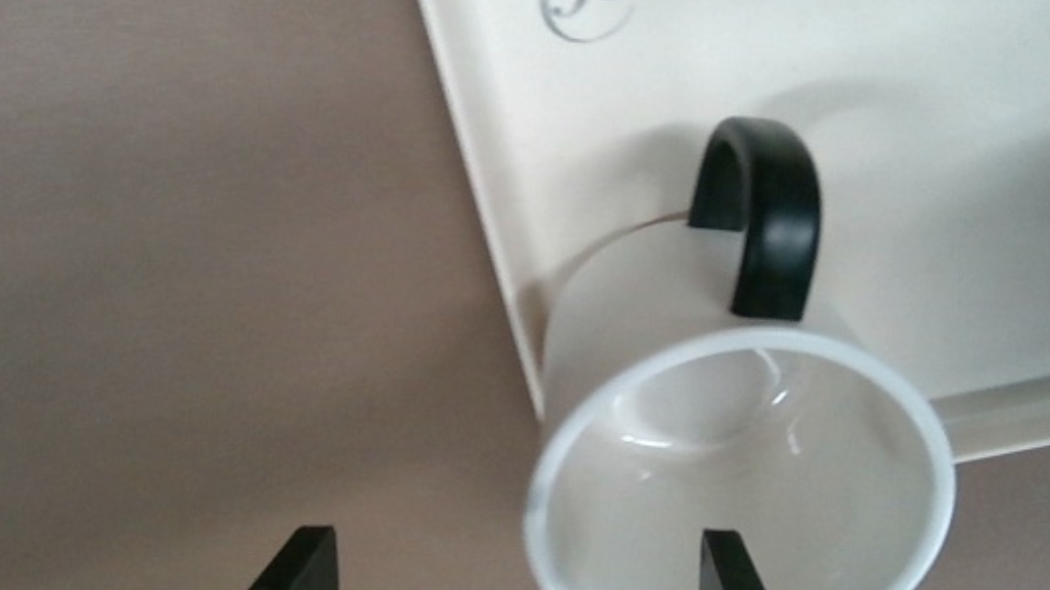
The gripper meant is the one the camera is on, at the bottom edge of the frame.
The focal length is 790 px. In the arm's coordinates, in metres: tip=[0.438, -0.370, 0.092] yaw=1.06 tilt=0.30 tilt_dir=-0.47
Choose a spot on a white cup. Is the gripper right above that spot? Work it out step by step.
White cup: at (739, 495)
Going straight down, the gripper lands at: (518, 548)
Error right in the picture ≈ 0.065 m
Error up in the picture ≈ -0.037 m, ignoring height (the point only appears above the landing spot because of the viewpoint)
Picture right, in the arm's axes = (cos(yaw), sin(yaw)) = (cos(1.06), sin(1.06)) = (0.489, 0.872)
Picture up, in the arm's axes = (-sin(yaw), cos(yaw)) = (-0.872, 0.489)
Move = error right * picture right + error up * picture up = 0.065 * (0.489, 0.872) + (-0.037) * (-0.872, 0.489) = (0.064, 0.039) m
New position = tip + move = (0.438, -0.370) + (0.064, 0.039) = (0.502, -0.331) m
Length of the move = sqrt(0.064^2 + 0.039^2) = 0.075 m
Lined up (within 0.02 m)? 0.075 >= 0.02, so no
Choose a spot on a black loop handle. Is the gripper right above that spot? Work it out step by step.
Black loop handle: at (768, 214)
Going straight down, the gripper lands at: (518, 548)
Error right in the picture ≈ 0.053 m
Error up in the picture ≈ 0.072 m
Picture right, in the arm's axes = (cos(yaw), sin(yaw)) = (cos(1.06), sin(1.06)) = (0.489, 0.872)
Picture up, in the arm's axes = (-sin(yaw), cos(yaw)) = (-0.872, 0.489)
Move = error right * picture right + error up * picture up = 0.053 * (0.489, 0.872) + 0.072 * (-0.872, 0.489) = (-0.037, 0.081) m
New position = tip + move = (0.438, -0.370) + (-0.037, 0.081) = (0.401, -0.289) m
Length of the move = sqrt((-0.037)^2 + 0.081^2) = 0.089 m
Lined up (within 0.02 m)? 0.089 >= 0.02, so no
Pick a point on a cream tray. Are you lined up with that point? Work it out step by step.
Cream tray: at (967, 17)
Going straight down, the gripper lands at: (518, 548)
Error right in the picture ≈ 0.123 m
Error up in the picture ≈ 0.104 m
Picture right, in the arm's axes = (cos(yaw), sin(yaw)) = (cos(1.06), sin(1.06)) = (0.489, 0.872)
Picture up, in the arm's axes = (-sin(yaw), cos(yaw)) = (-0.872, 0.489)
Move = error right * picture right + error up * picture up = 0.123 * (0.489, 0.872) + 0.104 * (-0.872, 0.489) = (-0.031, 0.158) m
New position = tip + move = (0.438, -0.370) + (-0.031, 0.158) = (0.407, -0.212) m
Length of the move = sqrt((-0.031)^2 + 0.158^2) = 0.161 m
Lined up (within 0.02 m)? 0.161 >= 0.02, so no
